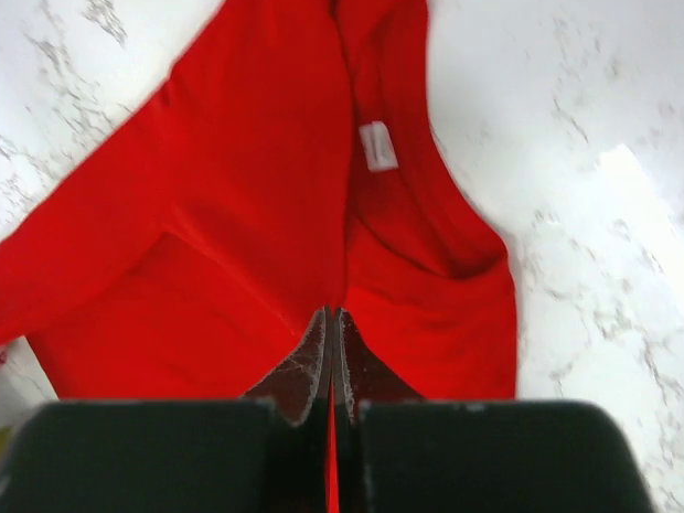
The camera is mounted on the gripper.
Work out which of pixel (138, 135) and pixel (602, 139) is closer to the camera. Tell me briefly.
Closer: pixel (602, 139)
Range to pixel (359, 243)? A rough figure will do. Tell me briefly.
Roughly 291 millimeters from the viewpoint.
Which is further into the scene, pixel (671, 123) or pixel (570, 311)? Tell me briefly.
Pixel (570, 311), by depth.
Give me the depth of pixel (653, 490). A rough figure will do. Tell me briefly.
I'd estimate 261 millimeters.
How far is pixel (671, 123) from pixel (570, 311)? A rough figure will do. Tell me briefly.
Roughly 108 millimeters.
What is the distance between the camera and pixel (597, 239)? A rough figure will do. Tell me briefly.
Roughly 232 millimeters from the viewpoint.
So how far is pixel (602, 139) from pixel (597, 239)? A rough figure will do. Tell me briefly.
53 millimeters or so.
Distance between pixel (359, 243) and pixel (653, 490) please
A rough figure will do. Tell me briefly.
About 236 millimeters apart.
